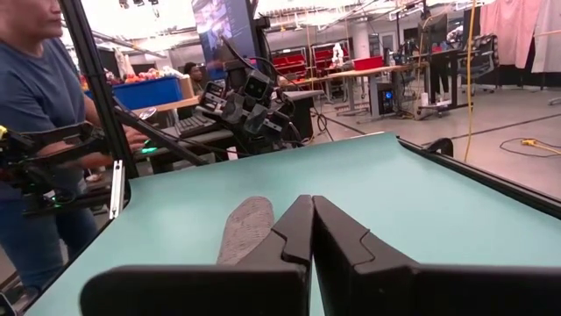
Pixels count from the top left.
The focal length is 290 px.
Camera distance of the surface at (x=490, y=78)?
About 374.6 centimetres
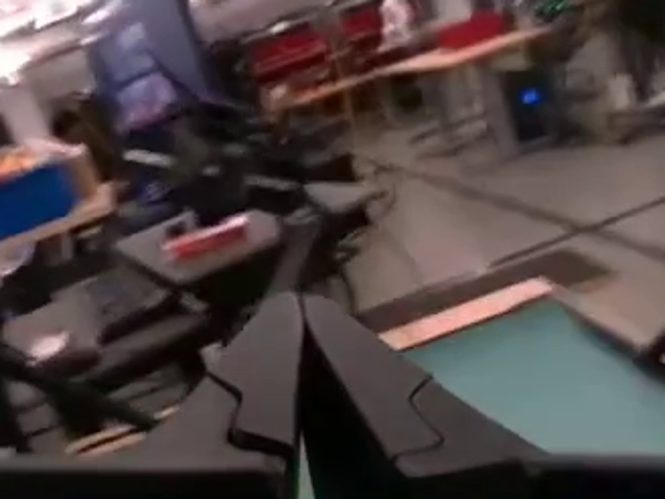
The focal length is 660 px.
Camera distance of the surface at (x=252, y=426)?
About 6.3 centimetres
